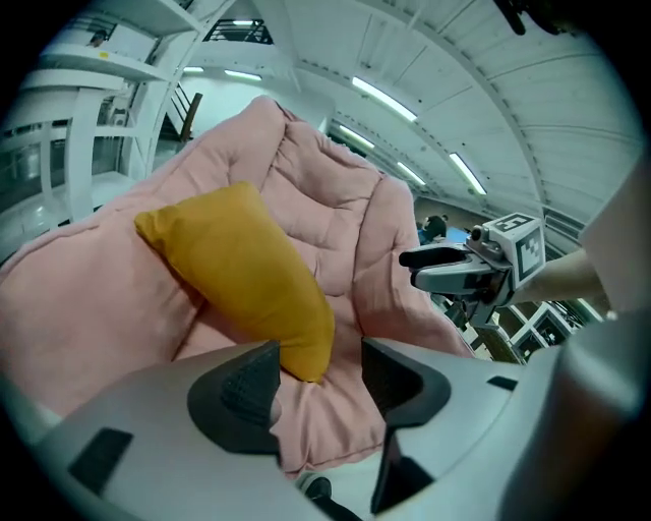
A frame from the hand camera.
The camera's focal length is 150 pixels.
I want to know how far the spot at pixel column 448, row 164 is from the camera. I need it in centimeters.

Around 271.2 cm

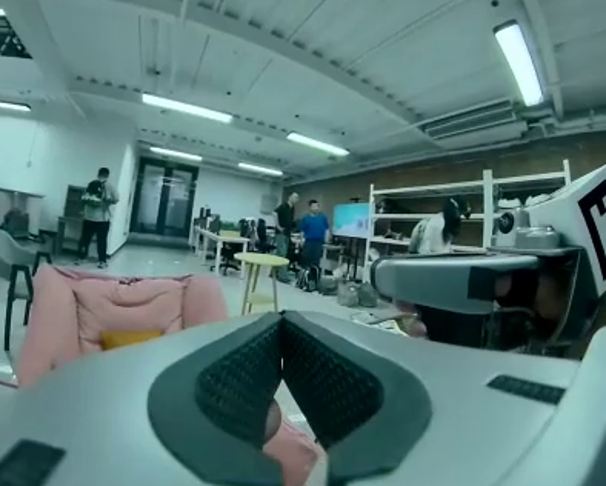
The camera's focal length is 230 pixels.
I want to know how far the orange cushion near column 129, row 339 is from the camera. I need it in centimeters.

Around 59.7 cm

